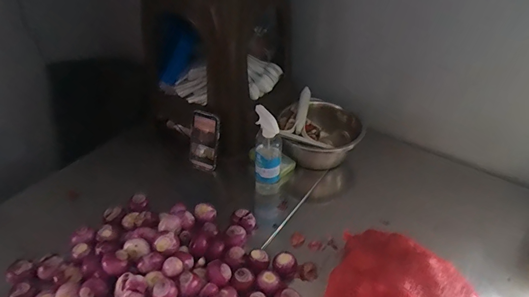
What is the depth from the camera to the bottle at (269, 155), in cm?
89.4
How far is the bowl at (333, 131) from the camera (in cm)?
104.1
